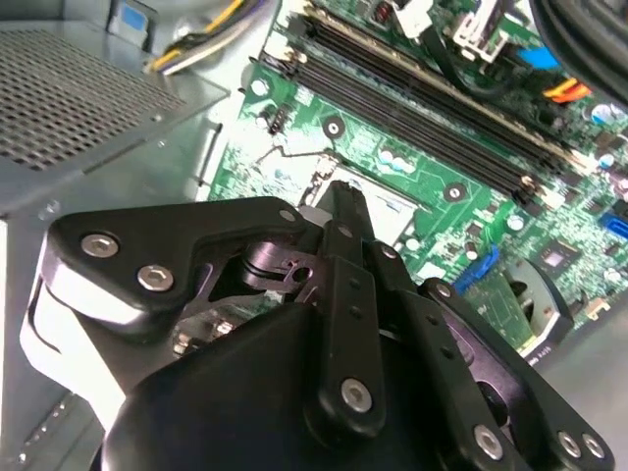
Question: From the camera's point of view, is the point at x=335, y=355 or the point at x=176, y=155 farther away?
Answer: the point at x=176, y=155

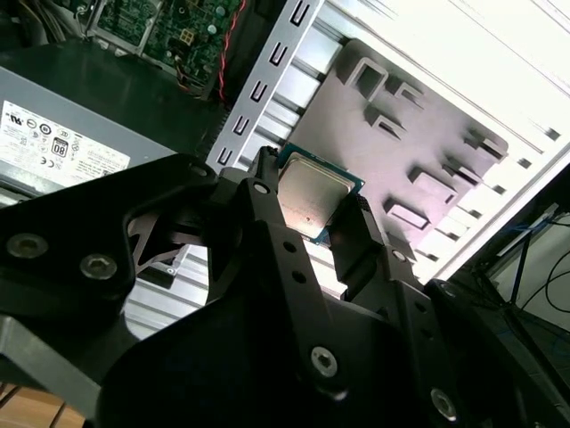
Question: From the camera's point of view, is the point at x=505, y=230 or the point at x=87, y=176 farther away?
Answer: the point at x=505, y=230

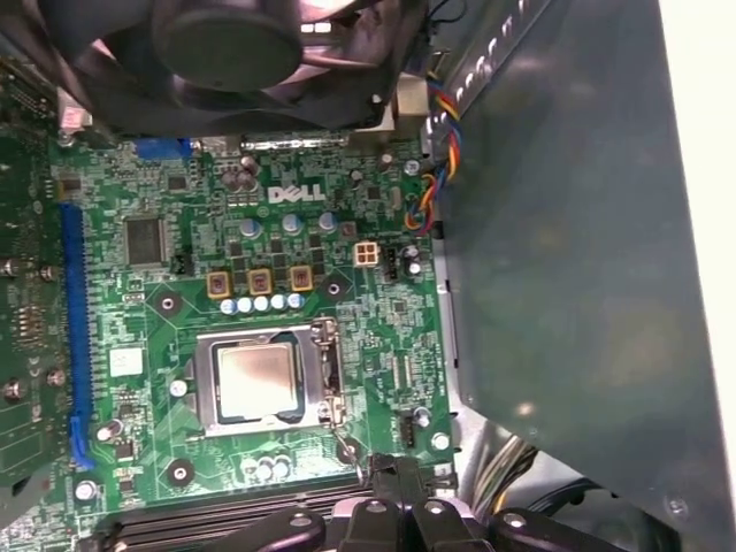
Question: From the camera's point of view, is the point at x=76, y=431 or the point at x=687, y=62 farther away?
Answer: the point at x=76, y=431

